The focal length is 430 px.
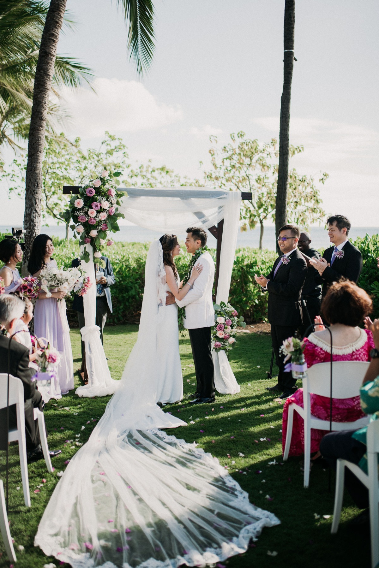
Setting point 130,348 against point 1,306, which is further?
point 130,348

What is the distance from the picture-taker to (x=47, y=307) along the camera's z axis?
236 inches

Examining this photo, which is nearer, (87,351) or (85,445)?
(85,445)

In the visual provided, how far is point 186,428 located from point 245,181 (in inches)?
742

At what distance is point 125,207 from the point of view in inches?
241

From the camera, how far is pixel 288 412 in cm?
388

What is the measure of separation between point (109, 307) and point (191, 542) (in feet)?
16.1

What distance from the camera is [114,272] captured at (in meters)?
11.5

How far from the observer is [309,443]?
3.50 m

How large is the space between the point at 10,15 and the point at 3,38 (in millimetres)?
1684

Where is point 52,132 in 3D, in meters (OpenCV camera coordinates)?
(-5.20, -5.78, 16.55)

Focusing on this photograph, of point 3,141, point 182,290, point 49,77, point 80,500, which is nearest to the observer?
point 80,500

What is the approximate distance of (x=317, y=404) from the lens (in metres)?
3.62

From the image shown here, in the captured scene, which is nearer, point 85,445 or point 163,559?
point 163,559

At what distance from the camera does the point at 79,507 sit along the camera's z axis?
3172mm

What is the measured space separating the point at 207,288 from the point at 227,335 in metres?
0.75

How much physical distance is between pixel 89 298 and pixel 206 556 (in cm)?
412

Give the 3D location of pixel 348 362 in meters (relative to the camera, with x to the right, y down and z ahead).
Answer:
(1.20, 0.59, 3.27)

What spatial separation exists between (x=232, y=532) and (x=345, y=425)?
1219 millimetres

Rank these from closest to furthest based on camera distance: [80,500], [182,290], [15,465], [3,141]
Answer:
[80,500] < [15,465] < [182,290] < [3,141]

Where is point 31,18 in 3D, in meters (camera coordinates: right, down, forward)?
(-3.96, -6.67, 10.91)

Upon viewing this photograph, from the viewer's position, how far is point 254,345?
9.20 m

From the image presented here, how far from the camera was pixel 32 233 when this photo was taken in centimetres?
648
